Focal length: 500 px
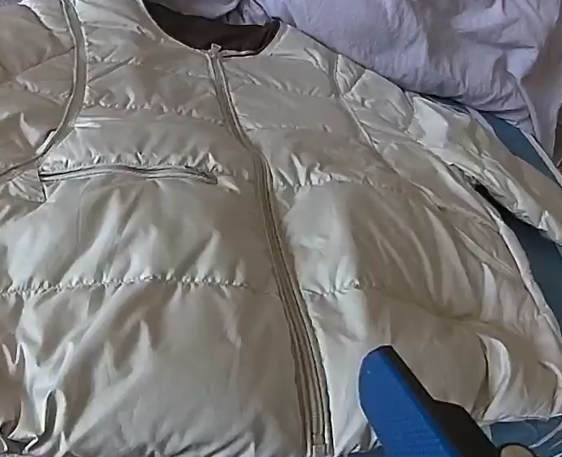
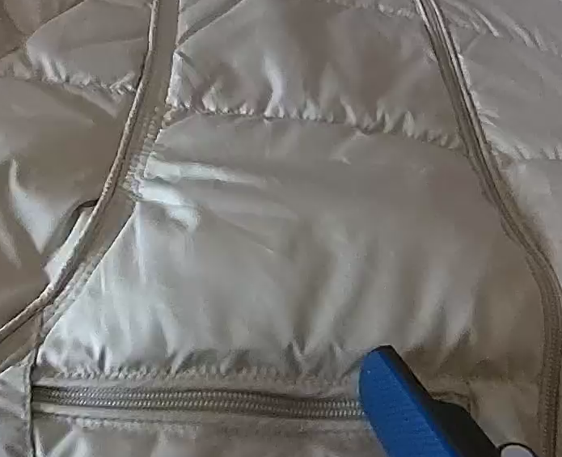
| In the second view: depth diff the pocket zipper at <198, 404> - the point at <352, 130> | -6.9 centimeters |
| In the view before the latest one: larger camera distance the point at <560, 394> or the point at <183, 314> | The point at <560, 394> |
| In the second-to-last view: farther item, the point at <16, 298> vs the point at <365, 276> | The point at <365, 276> |
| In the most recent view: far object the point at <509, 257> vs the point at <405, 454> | The point at <509, 257> |
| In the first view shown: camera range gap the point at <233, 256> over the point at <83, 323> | 5.4 centimeters |
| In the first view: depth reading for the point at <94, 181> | 30.9 centimeters |
